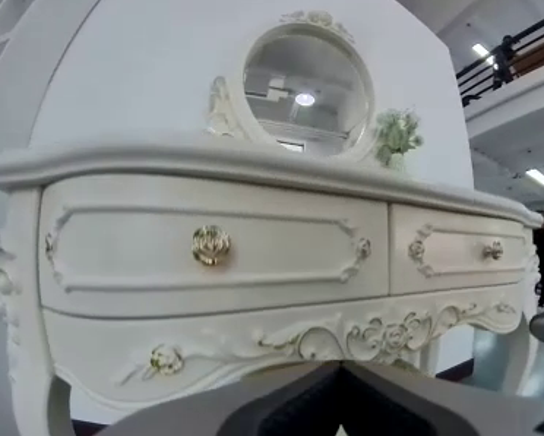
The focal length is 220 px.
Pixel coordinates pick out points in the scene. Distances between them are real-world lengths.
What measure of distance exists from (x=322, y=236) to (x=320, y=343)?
11.5cm

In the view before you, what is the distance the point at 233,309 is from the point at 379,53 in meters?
1.11

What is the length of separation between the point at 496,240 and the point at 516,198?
7034mm

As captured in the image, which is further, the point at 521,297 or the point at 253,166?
the point at 521,297

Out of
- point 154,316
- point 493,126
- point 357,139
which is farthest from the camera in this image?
point 493,126

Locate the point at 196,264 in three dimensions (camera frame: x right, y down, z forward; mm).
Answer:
(-66, 38, 192)

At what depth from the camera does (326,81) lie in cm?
74.8

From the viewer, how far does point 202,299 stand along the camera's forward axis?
0.623 feet

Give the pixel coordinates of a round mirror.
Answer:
[303,88]

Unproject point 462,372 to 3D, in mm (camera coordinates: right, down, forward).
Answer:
(874, 740, 630)

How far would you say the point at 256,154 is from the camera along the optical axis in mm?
204

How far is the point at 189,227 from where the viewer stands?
19.6 centimetres

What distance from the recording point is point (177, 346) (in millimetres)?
176

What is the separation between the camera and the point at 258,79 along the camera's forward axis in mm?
699

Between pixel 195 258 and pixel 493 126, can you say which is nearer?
pixel 195 258

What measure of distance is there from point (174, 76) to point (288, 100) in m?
0.37

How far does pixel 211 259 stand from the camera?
7.39 inches

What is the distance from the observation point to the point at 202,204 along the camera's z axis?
202mm
